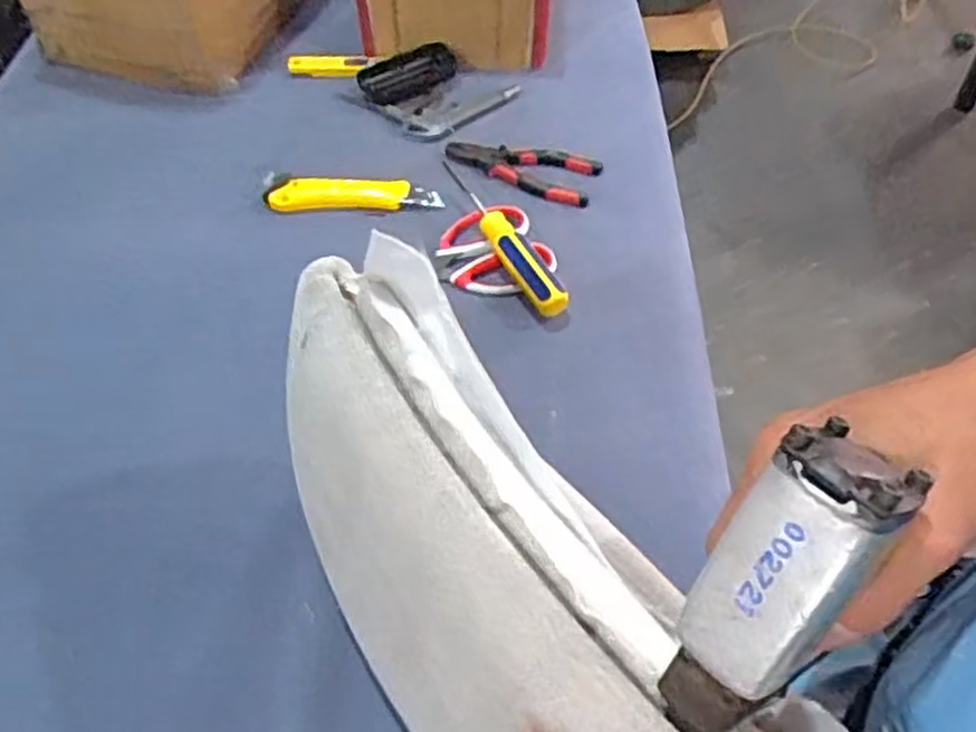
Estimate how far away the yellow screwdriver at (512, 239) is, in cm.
75.5
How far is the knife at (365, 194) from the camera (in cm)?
80.1
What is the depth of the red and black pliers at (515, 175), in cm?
82.0
